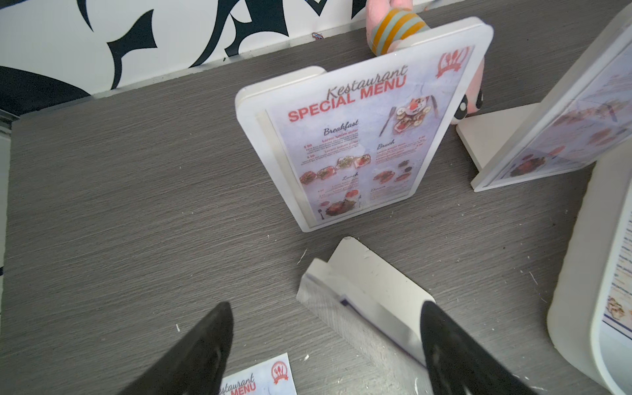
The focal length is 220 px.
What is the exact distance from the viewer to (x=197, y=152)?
0.35m

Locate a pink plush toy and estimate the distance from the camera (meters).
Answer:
(397,27), 0.314 meters

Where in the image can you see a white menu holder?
[362, 290]

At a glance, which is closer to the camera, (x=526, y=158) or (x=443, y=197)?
(x=526, y=158)

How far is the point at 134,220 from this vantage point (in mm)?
332

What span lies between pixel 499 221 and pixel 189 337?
14.88 inches

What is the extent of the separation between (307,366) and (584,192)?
44.6 cm

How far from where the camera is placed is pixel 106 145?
0.36 metres

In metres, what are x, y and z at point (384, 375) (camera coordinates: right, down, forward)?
(0.077, 0.214, 0.272)

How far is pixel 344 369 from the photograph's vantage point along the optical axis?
10.82 inches

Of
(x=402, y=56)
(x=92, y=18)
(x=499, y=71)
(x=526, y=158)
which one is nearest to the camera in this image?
(x=402, y=56)

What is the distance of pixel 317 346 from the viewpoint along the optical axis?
282 mm

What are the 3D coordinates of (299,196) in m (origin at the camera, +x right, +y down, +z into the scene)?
(-0.022, 0.006, 0.221)

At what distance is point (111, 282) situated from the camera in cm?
31.1

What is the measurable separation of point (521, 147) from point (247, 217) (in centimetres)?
34.8

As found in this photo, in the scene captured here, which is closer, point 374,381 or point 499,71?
point 374,381

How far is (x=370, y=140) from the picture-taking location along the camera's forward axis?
188mm

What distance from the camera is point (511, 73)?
36.6 cm

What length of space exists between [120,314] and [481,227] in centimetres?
51.0
